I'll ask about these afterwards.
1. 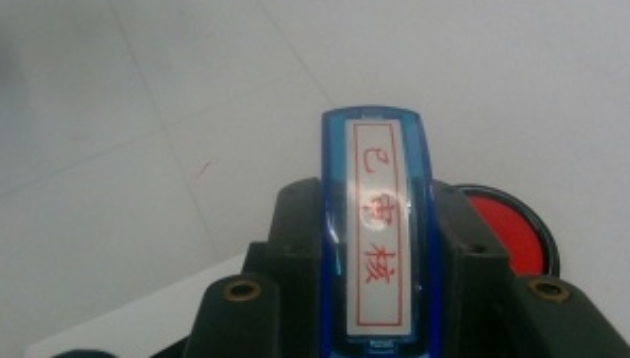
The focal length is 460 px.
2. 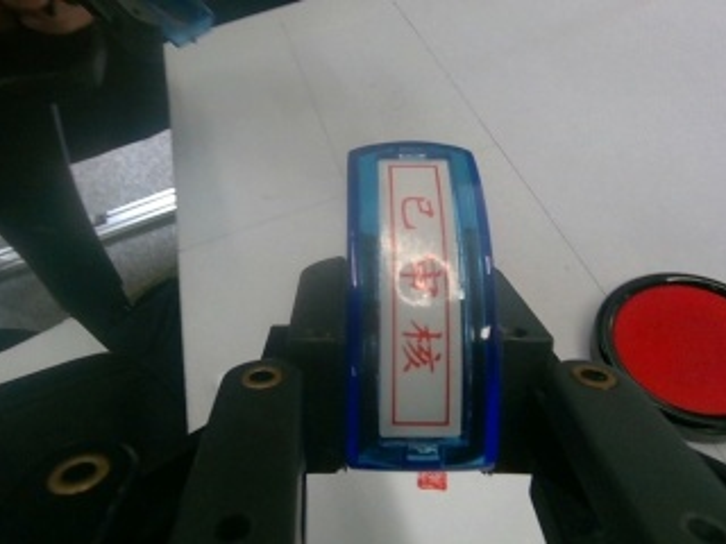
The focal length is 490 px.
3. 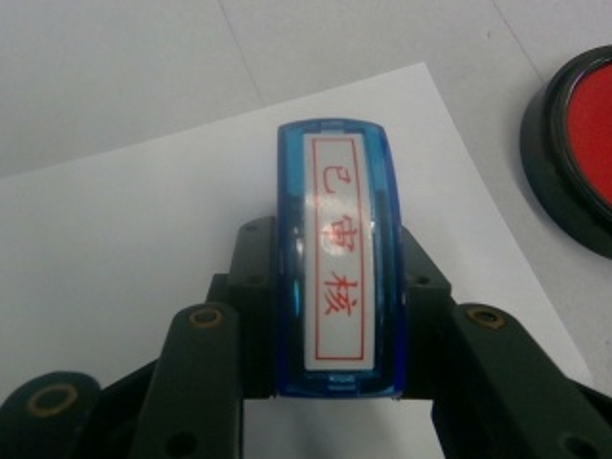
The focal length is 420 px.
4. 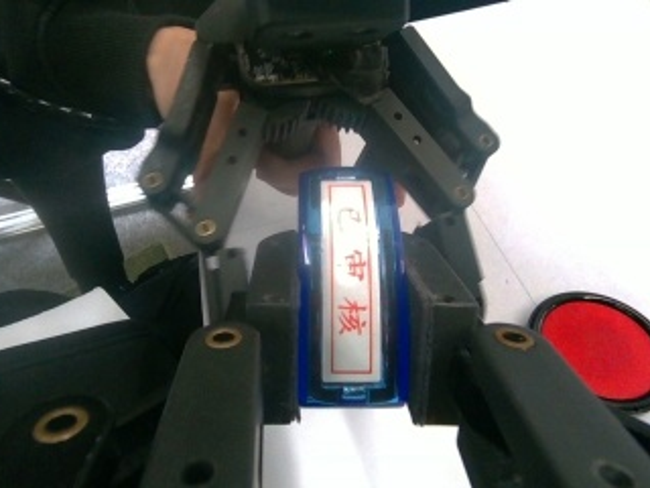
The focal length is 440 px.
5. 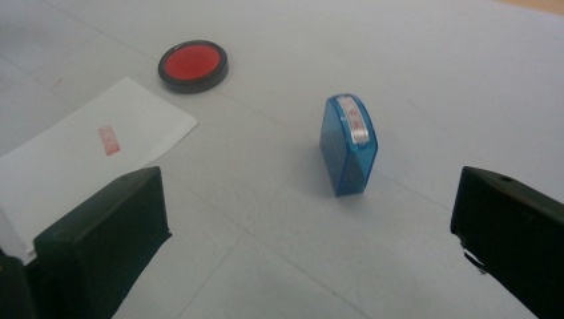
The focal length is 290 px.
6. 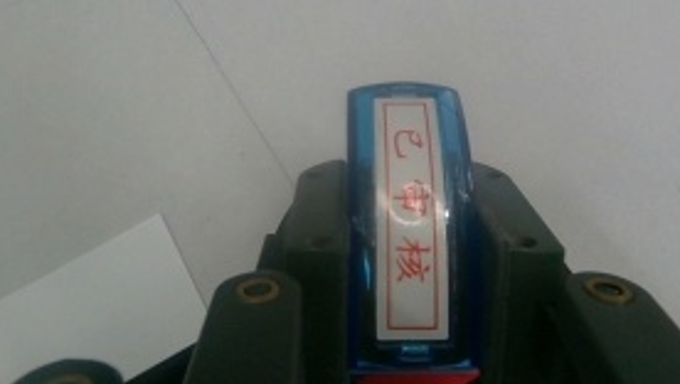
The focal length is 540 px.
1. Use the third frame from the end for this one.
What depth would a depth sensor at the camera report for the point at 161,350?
The point at 161,350 is at a depth of 11.5 inches.
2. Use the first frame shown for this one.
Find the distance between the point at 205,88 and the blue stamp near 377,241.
The segment joining the point at 205,88 and the blue stamp near 377,241 has a length of 8.8 inches.
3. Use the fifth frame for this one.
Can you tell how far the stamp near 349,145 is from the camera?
The image puts the stamp near 349,145 at a depth of 6.8 inches.
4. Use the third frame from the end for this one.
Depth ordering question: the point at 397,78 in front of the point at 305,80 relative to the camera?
nope
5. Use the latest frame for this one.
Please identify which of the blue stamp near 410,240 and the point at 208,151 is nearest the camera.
In the depth comparison of the blue stamp near 410,240 and the point at 208,151, the closer one is the blue stamp near 410,240.
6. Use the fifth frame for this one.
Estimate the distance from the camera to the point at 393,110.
Relative to the camera, the point at 393,110 sits at a depth of 10.0 inches.
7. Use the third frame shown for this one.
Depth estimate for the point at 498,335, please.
The distance between the camera and the point at 498,335 comes out to 2.6 inches.
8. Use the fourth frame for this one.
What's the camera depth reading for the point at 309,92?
The camera sees the point at 309,92 at a depth of 5.8 inches.
